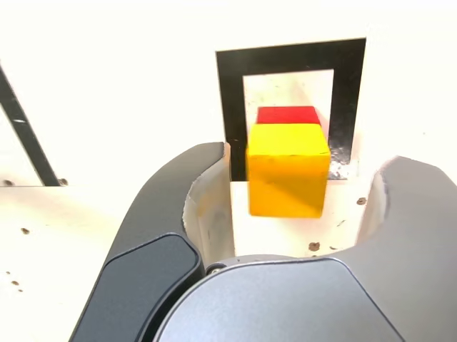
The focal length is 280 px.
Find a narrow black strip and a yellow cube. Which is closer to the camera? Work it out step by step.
Narrow black strip: pixel (15, 113), depth ≈ 23.8 cm
Yellow cube: pixel (288, 154), depth ≈ 13.5 cm
Comparison: 13.5 < 23.8
Closer: yellow cube
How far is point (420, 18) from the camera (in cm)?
16.6
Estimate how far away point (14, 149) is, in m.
0.258
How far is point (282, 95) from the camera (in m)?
0.200
